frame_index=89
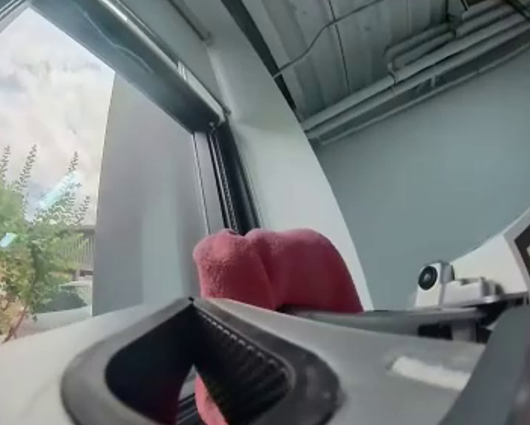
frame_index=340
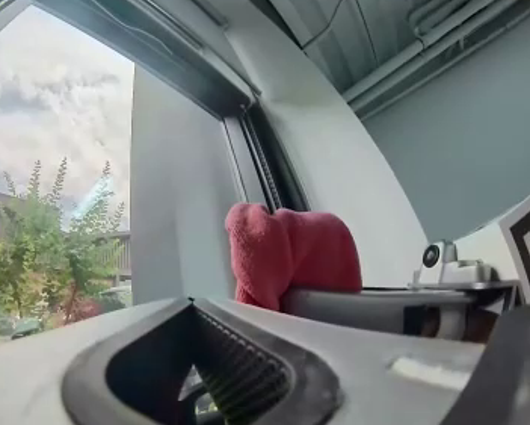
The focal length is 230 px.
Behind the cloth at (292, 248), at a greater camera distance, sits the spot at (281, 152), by 0.515 m.
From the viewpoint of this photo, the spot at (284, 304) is 0.135 m away.
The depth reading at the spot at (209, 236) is 0.727 m.
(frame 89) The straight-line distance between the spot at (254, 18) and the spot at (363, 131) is 1.467 m.
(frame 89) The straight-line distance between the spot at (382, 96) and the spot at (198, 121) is 1.819 m.
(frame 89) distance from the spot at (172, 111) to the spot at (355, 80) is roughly 2.142 m
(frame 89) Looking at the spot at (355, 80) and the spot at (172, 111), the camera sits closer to the spot at (172, 111).
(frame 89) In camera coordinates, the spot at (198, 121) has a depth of 0.720 m.
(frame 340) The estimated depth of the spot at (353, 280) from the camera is 0.149 m.
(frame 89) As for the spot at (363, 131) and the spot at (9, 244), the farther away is the spot at (363, 131).
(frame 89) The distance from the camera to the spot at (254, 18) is 1.114 m.
